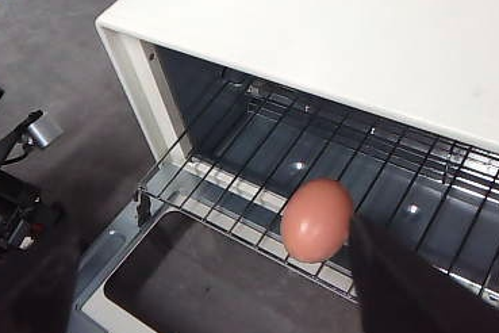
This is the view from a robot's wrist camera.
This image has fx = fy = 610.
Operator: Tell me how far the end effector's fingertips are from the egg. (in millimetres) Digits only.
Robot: 261
